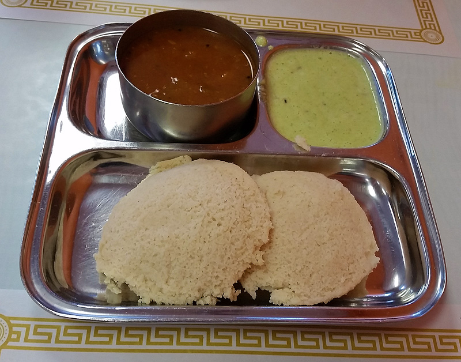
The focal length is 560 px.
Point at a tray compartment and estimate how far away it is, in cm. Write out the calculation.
Pixel: (126, 170)
Edges: (48, 217), (414, 228)
Size in the image = √((414 − 48)² + (228 − 217)²) = 366 px
Real size ≈ 22.7 cm
Distance from the camera = focal length × real size ÷ size in the image = 560 × 22.7 ÷ 366 = 34.7 cm
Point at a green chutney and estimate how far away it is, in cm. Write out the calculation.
Pixel: (322, 98)
Edges: (265, 65), (382, 133)
Size in the image = √((382 − 265)² + (133 − 65)²) = 135 px
Real size ≈ 9.4 cm
Distance from the camera = focal length × real size ÷ size in the image = 560 × 9.4 ÷ 135 = 39.0 cm
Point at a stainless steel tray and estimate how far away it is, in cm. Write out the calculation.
Pixel: (127, 156)
Edges: (38, 176), (433, 219)
Size in the image = √((433 − 38)² + (219 − 176)²) = 397 px
Real size ≈ 24.7 cm
Distance from the camera = focal length × real size ÷ size in the image = 560 × 24.7 ÷ 397 = 34.8 cm
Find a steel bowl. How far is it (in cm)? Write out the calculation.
Pixel: (182, 114)
Edges: (152, 14), (214, 142)
Size in the image = √((214 − 152)² + (142 − 14)²) = 142 px
Real size ≈ 8.8 cm
Distance from the camera = focal length × real size ÷ size in the image = 560 × 8.8 ÷ 142 = 34.7 cm
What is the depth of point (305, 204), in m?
0.324
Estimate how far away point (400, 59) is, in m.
0.439
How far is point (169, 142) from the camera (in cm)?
35.4
